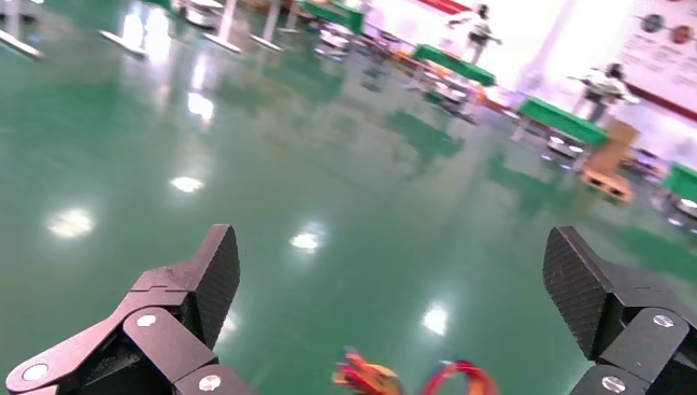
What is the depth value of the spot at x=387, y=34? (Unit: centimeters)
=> About 694.6 cm from the camera.
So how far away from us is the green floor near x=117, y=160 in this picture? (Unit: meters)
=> Looks like 2.432 m.
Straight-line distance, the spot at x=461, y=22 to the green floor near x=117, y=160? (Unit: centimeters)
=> Around 536.0 cm.
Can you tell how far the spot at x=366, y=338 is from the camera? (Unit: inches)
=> Maybe 74.9 in.
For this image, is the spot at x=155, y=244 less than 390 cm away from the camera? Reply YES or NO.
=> YES.
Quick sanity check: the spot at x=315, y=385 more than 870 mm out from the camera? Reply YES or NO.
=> YES.
